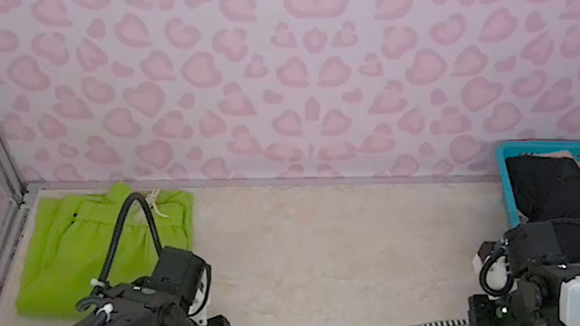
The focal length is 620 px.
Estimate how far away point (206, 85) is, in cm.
109.5
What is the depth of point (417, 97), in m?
1.12
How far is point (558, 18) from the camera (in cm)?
100.7
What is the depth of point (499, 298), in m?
0.84
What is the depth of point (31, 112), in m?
1.14
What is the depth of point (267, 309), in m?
1.05
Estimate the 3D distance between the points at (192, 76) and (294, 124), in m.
0.21
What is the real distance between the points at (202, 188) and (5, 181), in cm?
38.7
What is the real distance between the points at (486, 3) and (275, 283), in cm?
57.1
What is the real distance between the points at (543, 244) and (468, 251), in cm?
34.9
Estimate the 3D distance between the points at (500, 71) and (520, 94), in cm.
6.8
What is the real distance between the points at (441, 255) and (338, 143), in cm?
29.0
